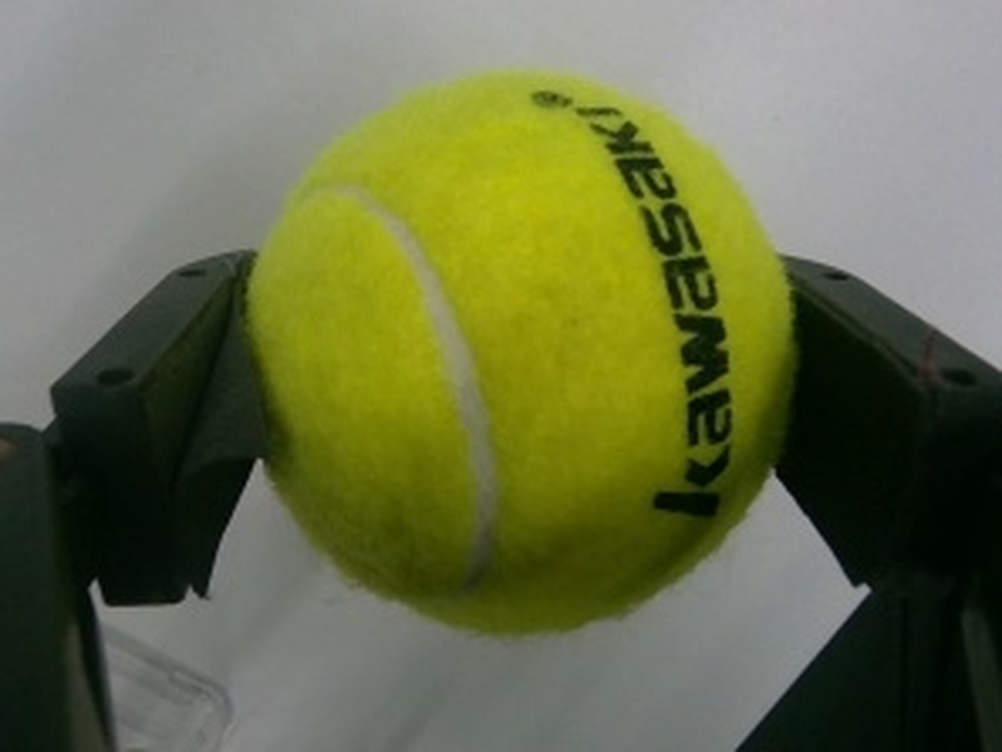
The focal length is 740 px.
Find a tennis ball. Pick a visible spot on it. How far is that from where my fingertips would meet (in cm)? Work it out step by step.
Where the fingertips would meet: at (501, 316), depth ~ 10.8 cm
Tennis ball: at (521, 301), depth ~ 5.8 cm
Ahead = object depth - fingertip depth = 5.8 - 10.8 = -5.0 cm
Right of the fingertips ~ -0.1 cm
Down from the fingertips ~ 0.1 cm
Straight-line distance = sqrt(ahead**2 + right**2 + down**2) = sqrt((-5.0)**2 + (-0.1)**2 + 0.1**2) = 5.0 cm
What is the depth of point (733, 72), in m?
0.161
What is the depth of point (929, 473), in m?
0.071
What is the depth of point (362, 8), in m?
0.148
